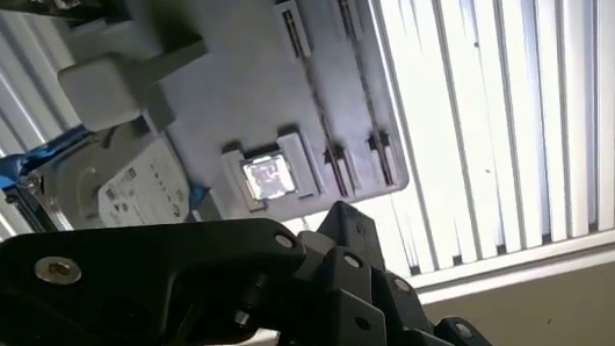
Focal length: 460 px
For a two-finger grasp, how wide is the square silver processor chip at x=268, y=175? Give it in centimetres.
Close to 3.5 cm.
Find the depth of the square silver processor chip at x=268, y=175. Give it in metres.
Approximately 0.357 m.
